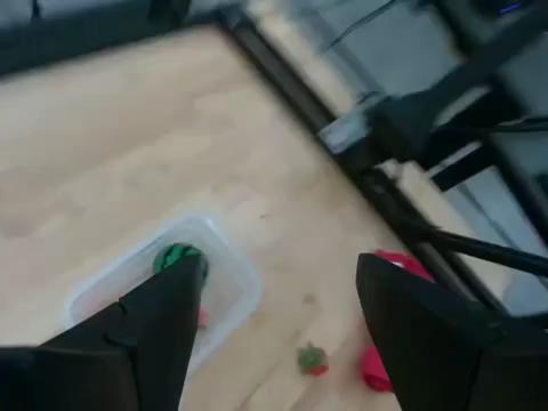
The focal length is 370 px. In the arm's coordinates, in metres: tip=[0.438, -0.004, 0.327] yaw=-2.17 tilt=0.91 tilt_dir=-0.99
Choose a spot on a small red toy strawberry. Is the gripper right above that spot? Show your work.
Small red toy strawberry: at (311, 354)
Going straight down, the gripper lands at: (116, 360)
Error right in the picture ≈ 0.226 m
Error up in the picture ≈ 0.015 m
Picture right, in the arm's axes = (cos(yaw), sin(yaw)) = (cos(-2.17), sin(-2.17)) = (-0.564, -0.826)
Picture up, in the arm's axes = (-sin(yaw), cos(yaw)) = (0.826, -0.564)
Move = error right × picture right + error up × picture up = 0.226 × (-0.564, -0.826) + 0.015 × (0.826, -0.564) = (-0.115, -0.195) m
New position = tip + move = (0.438, -0.004) + (-0.115, -0.195) = (0.323, -0.199) m
Length of the move = √((-0.115)² + (-0.195)²) = 0.226 m
Lined up (within 0.02 m)? 0.226 ≥ 0.02, so no
